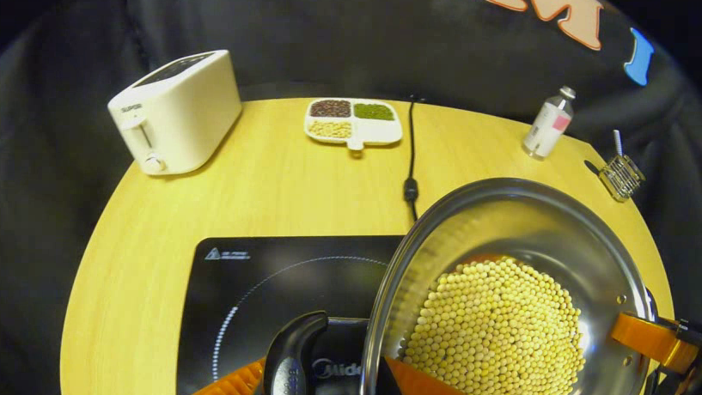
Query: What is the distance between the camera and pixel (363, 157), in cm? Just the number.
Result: 41.2
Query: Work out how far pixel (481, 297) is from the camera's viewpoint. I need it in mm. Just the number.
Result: 185
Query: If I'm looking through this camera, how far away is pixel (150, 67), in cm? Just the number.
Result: 41.4
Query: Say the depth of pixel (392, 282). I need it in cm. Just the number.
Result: 12.1
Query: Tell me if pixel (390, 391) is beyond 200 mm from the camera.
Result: no
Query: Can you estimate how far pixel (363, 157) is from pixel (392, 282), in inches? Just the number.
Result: 12.3
